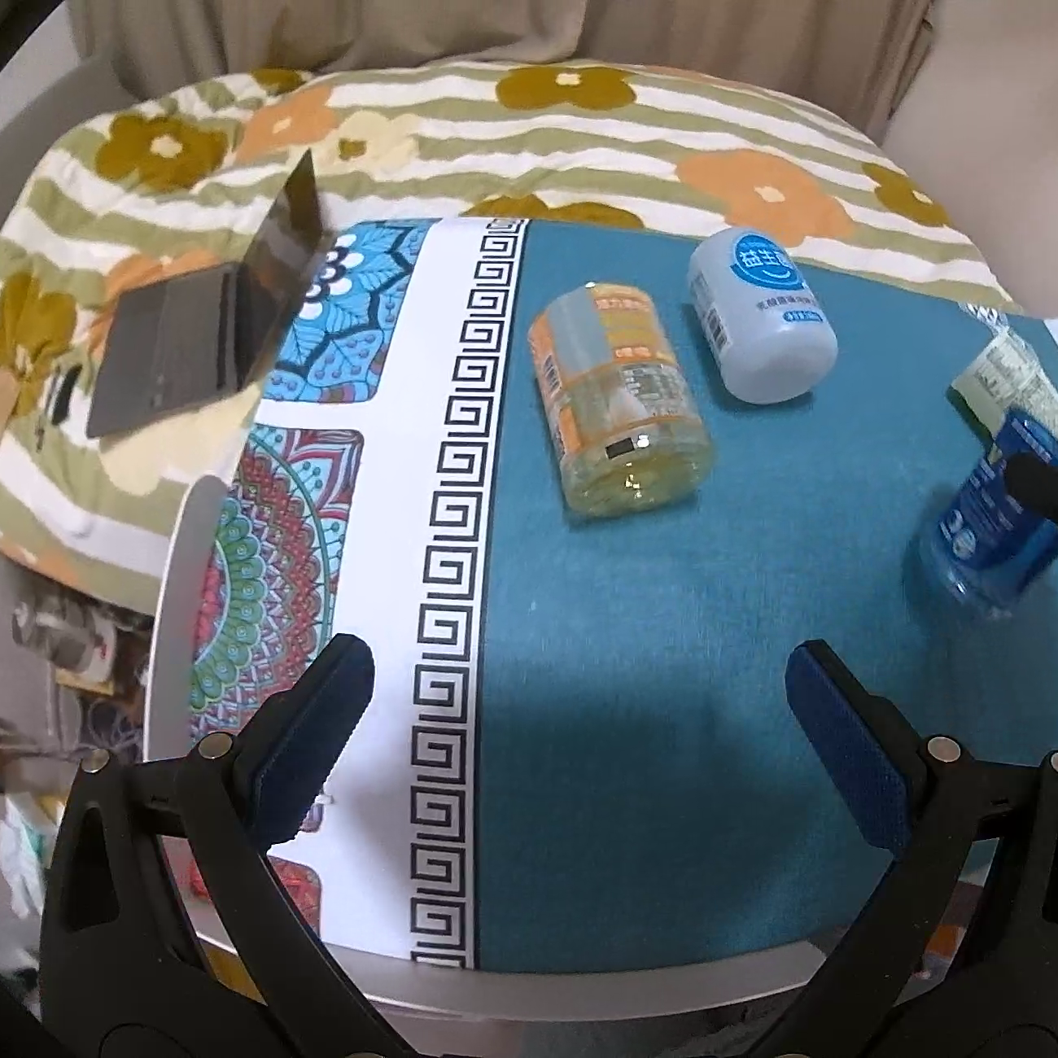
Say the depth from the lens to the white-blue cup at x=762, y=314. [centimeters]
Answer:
19.9 centimeters
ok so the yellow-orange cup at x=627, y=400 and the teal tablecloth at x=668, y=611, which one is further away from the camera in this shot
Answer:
the teal tablecloth
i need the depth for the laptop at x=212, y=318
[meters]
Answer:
0.482 meters
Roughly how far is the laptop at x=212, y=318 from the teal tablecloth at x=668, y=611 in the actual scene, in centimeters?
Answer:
64.3 centimeters
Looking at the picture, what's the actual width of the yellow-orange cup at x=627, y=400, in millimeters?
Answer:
54 millimeters
